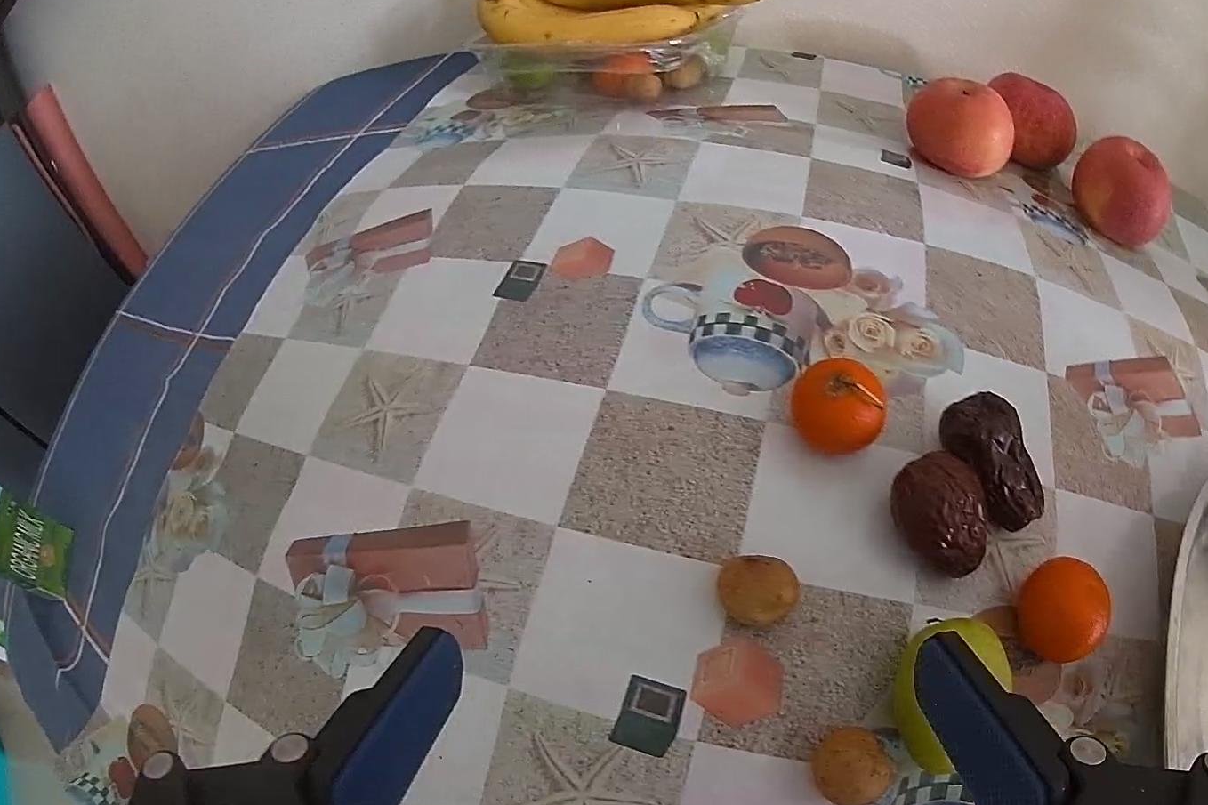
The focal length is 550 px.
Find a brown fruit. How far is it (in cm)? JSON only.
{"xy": [761, 590], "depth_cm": 16.7}
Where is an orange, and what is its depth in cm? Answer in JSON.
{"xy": [1062, 606], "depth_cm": 15.1}
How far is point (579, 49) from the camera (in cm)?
28.2
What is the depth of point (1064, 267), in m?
0.25
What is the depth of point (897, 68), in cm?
35.3
